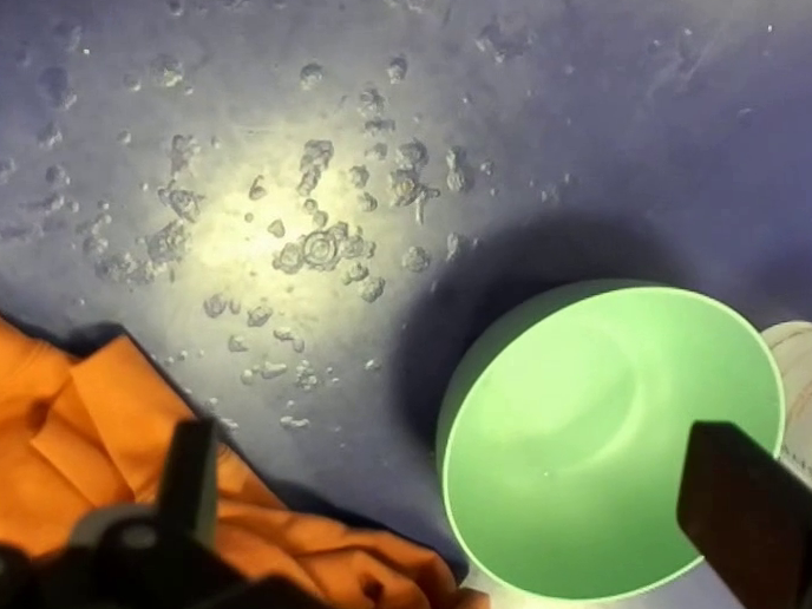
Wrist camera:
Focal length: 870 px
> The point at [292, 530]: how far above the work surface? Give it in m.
around 0.031 meters
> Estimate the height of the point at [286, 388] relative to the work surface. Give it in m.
around 0.000 meters
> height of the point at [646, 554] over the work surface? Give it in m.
around 0.058 meters
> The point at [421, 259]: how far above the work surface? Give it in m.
around 0.000 meters
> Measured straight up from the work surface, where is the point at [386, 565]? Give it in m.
around 0.022 meters
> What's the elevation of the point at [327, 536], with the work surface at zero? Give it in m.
around 0.027 meters
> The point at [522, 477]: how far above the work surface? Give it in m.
around 0.015 meters
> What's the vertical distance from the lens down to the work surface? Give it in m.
around 0.405 meters
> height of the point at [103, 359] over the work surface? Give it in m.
around 0.022 meters
